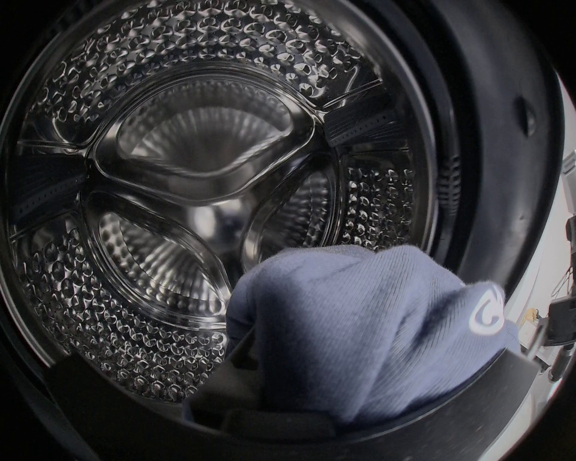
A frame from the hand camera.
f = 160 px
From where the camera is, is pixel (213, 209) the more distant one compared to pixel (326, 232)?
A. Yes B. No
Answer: B. No
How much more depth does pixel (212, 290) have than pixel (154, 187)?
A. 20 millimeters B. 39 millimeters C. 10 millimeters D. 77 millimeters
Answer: D. 77 millimeters
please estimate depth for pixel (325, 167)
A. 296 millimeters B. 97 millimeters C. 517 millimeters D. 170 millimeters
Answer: A. 296 millimeters
